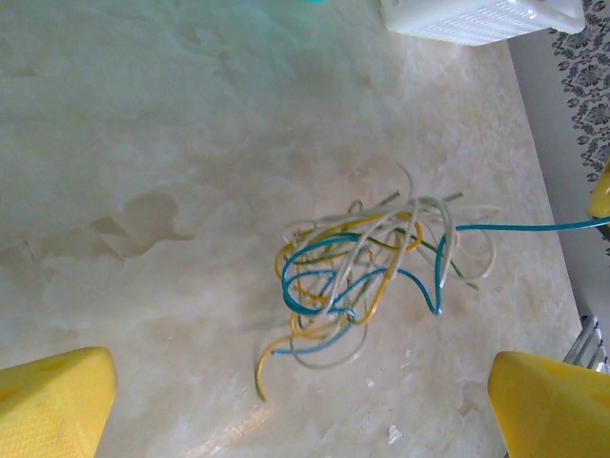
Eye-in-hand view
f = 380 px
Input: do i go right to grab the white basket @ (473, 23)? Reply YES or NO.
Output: YES
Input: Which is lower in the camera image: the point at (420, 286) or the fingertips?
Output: the fingertips
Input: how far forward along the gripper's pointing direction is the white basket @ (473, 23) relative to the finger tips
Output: 30 centimeters
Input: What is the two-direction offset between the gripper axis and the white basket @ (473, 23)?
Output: 15 centimeters to the right, 9 centimeters up
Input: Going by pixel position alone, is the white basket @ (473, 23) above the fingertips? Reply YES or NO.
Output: YES
